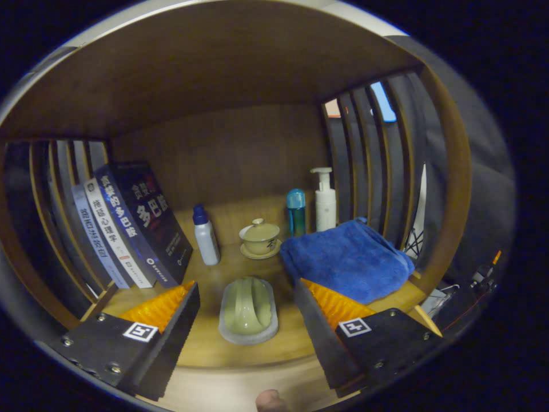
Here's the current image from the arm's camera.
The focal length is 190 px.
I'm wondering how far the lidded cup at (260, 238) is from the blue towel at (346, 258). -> 0.164 metres
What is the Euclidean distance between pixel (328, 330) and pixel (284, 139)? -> 0.406 metres
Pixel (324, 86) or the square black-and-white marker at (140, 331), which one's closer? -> the square black-and-white marker at (140, 331)
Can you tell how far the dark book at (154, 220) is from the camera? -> 0.278 metres
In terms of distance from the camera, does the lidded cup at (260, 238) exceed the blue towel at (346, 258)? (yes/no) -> yes
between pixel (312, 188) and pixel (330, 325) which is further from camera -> pixel (312, 188)
